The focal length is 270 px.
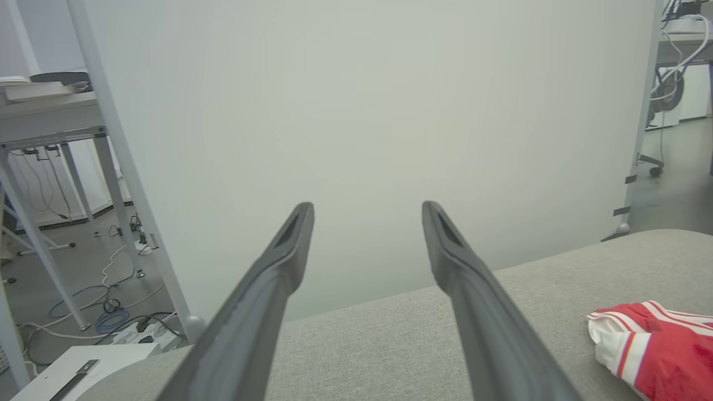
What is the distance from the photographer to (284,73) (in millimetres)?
499

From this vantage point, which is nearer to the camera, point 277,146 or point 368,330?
point 368,330

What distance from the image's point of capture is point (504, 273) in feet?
1.486

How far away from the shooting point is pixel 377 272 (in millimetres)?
662

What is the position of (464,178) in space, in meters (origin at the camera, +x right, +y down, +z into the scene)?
(0.253, -0.029, 0.630)

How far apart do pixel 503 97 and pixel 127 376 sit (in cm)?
81.2

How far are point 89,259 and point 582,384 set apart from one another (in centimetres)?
231.0

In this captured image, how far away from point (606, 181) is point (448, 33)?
0.601 m

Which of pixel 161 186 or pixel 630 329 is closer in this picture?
pixel 630 329

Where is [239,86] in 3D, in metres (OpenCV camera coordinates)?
(-0.211, -0.192, 0.493)

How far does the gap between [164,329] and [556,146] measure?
1.307m

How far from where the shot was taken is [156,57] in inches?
18.01

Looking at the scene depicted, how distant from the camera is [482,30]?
1.752ft

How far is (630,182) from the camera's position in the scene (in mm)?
721

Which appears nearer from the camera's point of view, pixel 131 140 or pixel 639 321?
pixel 639 321

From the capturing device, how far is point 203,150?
0.517 m

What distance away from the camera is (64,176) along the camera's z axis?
209.3cm
